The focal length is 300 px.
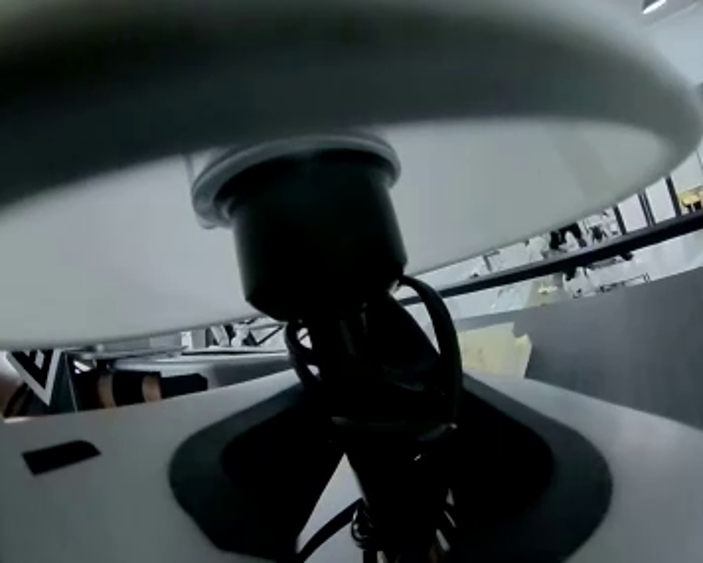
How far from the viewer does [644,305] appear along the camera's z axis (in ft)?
1.170

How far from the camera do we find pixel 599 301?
446mm

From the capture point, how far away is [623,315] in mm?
378

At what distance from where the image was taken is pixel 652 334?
0.306 meters

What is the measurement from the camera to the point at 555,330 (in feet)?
1.520

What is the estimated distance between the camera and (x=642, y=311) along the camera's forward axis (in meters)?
0.352

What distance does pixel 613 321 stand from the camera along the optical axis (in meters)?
0.385

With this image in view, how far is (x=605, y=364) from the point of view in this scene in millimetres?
334
